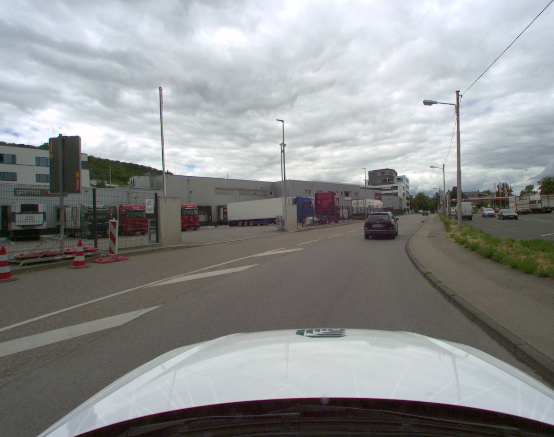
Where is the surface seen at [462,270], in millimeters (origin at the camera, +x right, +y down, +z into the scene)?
(4365, 1197, 6613)

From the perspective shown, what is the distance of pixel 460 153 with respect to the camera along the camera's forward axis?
55.1ft

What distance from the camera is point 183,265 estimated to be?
9321 millimetres

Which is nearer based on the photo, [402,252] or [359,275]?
[359,275]

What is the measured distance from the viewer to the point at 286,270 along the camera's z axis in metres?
8.17

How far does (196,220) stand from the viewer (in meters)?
44.7

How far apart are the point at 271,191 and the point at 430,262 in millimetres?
68058

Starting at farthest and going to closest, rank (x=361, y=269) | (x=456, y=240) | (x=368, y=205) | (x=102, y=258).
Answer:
(x=368, y=205), (x=456, y=240), (x=102, y=258), (x=361, y=269)

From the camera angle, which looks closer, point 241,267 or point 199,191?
point 241,267

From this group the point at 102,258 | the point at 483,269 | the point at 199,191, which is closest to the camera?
the point at 483,269

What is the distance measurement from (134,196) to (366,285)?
185 feet

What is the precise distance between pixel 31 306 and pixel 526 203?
253 ft

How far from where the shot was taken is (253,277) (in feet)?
24.7

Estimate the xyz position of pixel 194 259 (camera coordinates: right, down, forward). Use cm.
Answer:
(-267, 134, 1056)

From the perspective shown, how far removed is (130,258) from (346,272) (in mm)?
7188

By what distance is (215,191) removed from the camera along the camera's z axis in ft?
215

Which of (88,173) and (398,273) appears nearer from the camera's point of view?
(398,273)

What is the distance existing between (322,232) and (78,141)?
55.6ft

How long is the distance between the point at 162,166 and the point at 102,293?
8.85 meters

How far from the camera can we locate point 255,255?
1124 cm

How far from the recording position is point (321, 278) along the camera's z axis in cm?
701

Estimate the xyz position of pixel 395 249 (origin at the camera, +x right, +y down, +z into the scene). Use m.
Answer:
(4.83, 1.25, 11.80)

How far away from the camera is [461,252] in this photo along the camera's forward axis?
910cm
